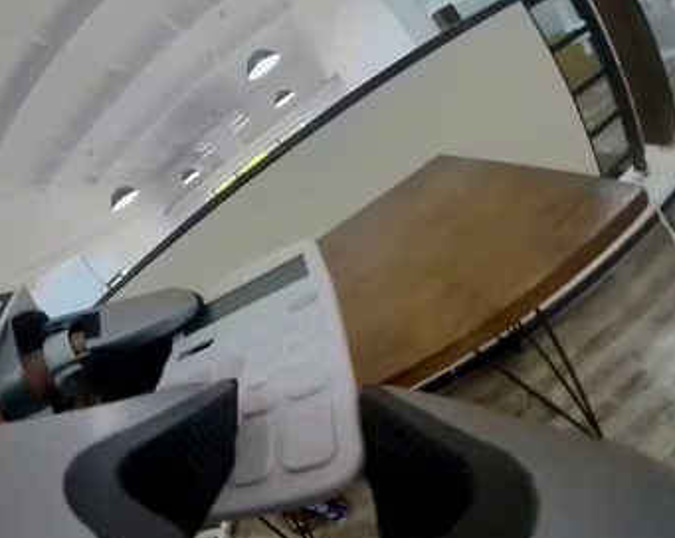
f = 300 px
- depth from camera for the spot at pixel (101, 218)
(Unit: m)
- 5.03 metres
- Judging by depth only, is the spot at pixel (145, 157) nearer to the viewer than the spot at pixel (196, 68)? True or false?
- false
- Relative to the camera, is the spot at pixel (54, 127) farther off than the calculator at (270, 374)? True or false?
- true
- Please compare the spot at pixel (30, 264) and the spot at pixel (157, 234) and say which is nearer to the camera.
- the spot at pixel (30, 264)
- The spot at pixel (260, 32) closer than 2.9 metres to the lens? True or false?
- false
